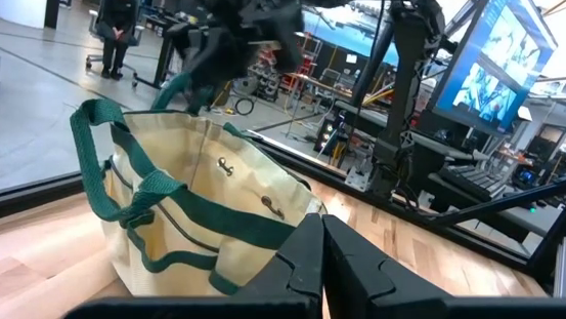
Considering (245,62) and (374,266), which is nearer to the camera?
(374,266)

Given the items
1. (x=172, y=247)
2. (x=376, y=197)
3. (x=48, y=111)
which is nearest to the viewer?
(x=172, y=247)

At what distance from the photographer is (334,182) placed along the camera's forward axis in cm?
75.4

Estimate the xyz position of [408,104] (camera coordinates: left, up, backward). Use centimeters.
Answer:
(-25.2, 11.0, -65.8)

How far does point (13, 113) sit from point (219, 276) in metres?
2.753

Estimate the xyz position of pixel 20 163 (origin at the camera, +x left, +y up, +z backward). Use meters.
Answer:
(1.405, -0.023, -1.796)

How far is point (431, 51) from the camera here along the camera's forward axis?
60.1 centimetres

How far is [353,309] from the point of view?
6.8cm

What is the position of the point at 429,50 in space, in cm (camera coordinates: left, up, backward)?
(-26.6, 19.7, -59.9)

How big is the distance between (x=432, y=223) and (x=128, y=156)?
68.4 cm

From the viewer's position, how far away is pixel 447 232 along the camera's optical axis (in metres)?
0.726

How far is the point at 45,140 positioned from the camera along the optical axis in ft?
6.869

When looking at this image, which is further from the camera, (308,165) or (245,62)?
(308,165)

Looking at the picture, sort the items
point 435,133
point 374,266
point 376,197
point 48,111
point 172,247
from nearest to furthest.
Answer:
point 374,266, point 172,247, point 376,197, point 435,133, point 48,111

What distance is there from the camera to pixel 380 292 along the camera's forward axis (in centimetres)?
5.8

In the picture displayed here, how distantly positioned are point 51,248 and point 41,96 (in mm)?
2945

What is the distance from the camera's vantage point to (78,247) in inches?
12.46

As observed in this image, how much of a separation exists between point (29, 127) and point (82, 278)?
2.409m

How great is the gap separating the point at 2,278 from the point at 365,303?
320mm

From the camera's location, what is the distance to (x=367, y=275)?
0.213 ft

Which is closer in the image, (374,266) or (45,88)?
(374,266)

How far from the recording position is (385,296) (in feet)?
0.185

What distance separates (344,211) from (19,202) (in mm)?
508
